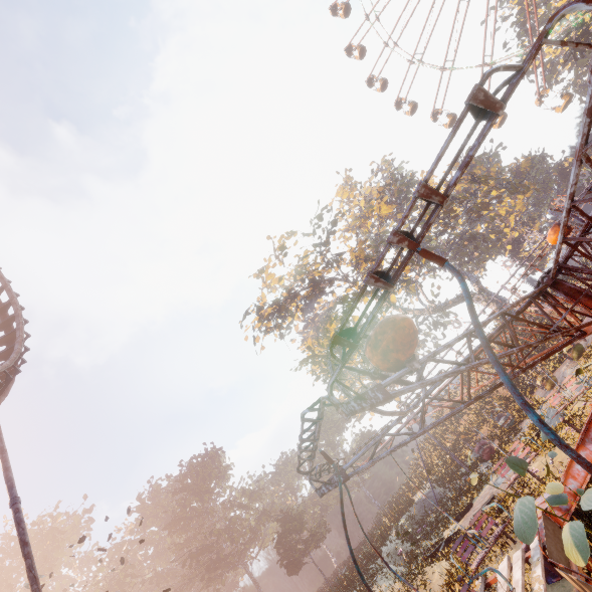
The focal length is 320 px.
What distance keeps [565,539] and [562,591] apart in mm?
3480

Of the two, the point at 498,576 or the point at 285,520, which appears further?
the point at 285,520

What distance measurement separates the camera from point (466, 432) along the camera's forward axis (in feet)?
107

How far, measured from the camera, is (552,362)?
2450cm

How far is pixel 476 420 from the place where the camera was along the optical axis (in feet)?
99.7

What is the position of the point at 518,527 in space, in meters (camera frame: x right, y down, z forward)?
(2.61, 2.71, 3.76)

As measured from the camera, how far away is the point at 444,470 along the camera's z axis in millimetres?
26871

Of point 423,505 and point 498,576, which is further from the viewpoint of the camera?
point 423,505

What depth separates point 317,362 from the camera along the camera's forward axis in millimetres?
63565

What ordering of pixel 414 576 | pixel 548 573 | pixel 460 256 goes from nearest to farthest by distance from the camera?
pixel 548 573 → pixel 414 576 → pixel 460 256

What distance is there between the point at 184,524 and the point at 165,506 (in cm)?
1785

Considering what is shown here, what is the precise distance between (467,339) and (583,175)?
66.1 metres

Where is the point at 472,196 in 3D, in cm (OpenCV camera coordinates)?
(1997, -1121, 3641)

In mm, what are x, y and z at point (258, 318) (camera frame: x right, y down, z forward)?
(-3608, 2164, 31513)

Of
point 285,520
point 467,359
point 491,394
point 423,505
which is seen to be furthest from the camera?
point 285,520

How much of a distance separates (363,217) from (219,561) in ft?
159

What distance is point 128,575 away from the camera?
154 ft

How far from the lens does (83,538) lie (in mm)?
12951

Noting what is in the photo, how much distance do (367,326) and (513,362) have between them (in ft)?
101

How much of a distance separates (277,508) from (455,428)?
106 ft

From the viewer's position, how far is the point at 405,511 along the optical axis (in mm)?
26202

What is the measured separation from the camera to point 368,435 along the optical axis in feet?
188

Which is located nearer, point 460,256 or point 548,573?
point 548,573
